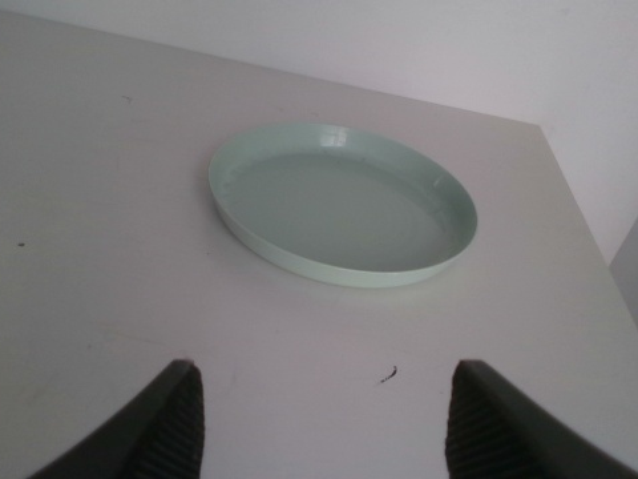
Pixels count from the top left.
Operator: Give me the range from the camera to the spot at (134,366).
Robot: about 27.5 cm
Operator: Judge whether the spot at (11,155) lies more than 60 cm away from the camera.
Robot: no
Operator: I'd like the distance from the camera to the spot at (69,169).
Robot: about 39.8 cm
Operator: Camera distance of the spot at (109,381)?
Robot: about 26.5 cm
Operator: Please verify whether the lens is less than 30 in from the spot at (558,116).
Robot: yes
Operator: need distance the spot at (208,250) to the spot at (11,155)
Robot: about 16.0 cm
